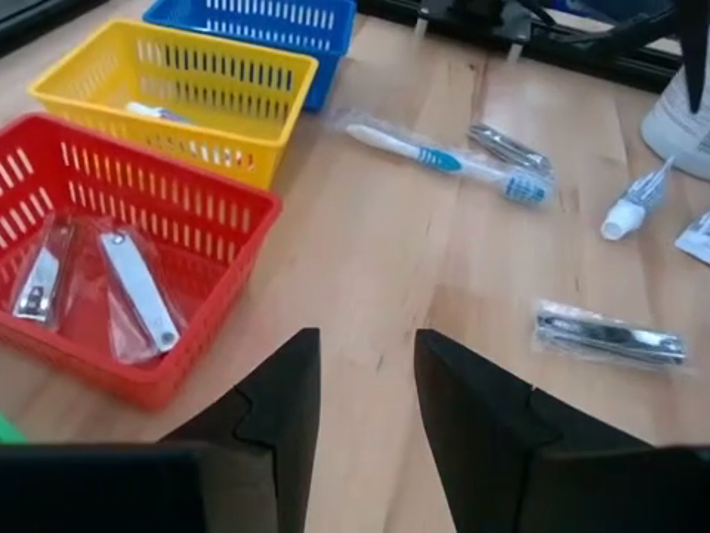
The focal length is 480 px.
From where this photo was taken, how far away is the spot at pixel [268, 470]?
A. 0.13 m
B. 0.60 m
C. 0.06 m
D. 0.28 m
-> C
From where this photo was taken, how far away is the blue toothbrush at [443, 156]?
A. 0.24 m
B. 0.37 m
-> B
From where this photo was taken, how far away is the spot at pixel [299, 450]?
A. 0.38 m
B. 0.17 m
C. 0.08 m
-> C
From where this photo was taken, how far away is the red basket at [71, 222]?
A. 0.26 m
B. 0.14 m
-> A
